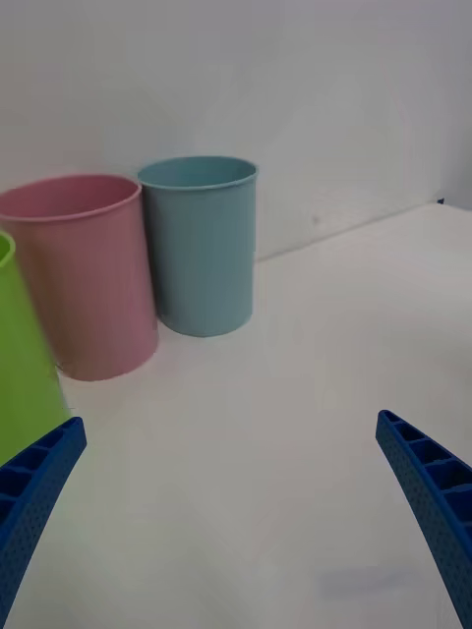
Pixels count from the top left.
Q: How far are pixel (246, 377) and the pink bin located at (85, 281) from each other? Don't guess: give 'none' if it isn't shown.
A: 9.0 inches.
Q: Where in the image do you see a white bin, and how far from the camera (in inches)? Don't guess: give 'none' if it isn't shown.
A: none
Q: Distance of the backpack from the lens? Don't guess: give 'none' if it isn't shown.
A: none
